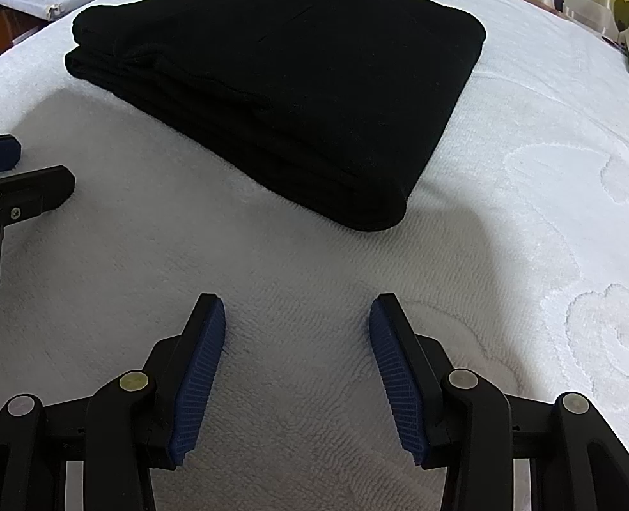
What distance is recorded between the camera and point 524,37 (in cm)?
27.0

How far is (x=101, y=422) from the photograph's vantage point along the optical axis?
0.06 metres

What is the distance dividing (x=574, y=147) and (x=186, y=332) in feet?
0.74

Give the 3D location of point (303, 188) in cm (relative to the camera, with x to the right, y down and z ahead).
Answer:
(-0.4, -2.6, 14.8)

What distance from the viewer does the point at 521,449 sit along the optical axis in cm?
6.9

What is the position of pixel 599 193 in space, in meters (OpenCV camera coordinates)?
(0.156, -0.028, 0.172)

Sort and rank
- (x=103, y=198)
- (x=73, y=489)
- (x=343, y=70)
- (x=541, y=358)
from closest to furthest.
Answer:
1. (x=73, y=489)
2. (x=541, y=358)
3. (x=103, y=198)
4. (x=343, y=70)

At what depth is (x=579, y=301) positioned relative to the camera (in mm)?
137

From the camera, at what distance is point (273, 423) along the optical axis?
0.11 m

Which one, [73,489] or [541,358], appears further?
[541,358]

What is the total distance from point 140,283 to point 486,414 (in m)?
0.12

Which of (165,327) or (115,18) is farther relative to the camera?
(115,18)

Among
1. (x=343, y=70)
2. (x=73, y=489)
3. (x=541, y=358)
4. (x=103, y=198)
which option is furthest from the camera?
(x=343, y=70)

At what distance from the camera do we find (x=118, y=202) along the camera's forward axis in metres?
0.15

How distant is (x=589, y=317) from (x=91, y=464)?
17.1cm

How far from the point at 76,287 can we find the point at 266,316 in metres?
0.07

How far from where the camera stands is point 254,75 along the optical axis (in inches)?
5.80

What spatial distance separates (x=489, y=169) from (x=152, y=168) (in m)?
0.16

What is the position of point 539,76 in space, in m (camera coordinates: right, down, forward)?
(0.166, -0.123, 0.231)

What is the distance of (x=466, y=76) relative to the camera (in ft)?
0.62

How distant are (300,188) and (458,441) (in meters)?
0.11

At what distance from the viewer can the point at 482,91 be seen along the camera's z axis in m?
0.21

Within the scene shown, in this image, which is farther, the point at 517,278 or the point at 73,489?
the point at 517,278
